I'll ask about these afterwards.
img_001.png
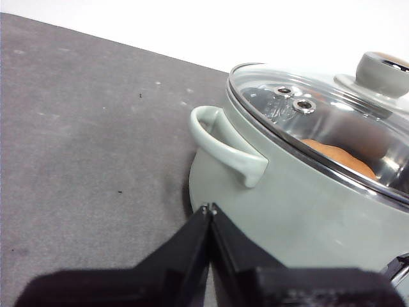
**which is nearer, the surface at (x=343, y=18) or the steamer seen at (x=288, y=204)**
The steamer seen at (x=288, y=204)

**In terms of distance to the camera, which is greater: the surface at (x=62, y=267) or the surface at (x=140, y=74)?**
The surface at (x=140, y=74)

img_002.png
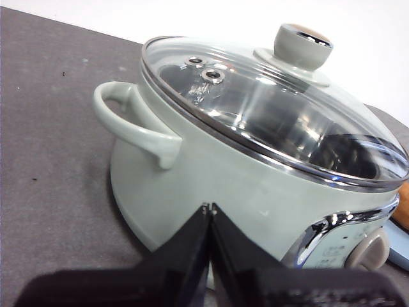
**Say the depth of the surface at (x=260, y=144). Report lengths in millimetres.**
168 millimetres

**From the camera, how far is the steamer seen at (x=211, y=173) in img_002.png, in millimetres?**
183 millimetres

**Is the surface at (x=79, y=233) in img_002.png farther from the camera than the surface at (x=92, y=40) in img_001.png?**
No

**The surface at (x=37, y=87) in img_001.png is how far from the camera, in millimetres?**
414 millimetres

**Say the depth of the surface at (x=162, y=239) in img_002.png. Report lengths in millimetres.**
218 millimetres

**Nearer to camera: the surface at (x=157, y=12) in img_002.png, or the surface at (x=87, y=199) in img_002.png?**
The surface at (x=87, y=199) in img_002.png

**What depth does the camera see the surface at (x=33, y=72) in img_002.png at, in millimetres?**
423 millimetres

